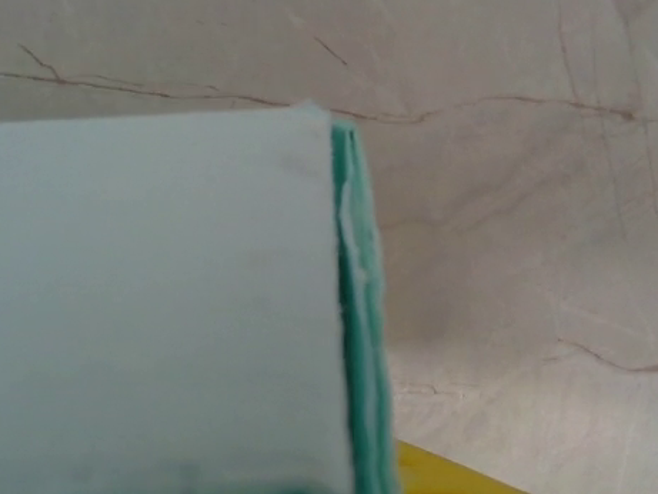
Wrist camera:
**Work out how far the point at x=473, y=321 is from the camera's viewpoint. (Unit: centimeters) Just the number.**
11.0

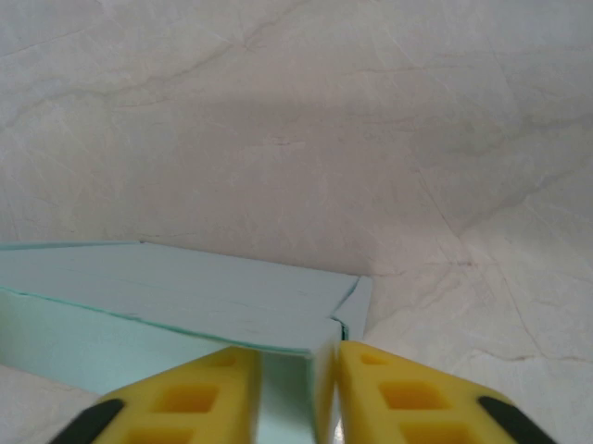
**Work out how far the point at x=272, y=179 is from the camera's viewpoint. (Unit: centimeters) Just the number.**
22.4

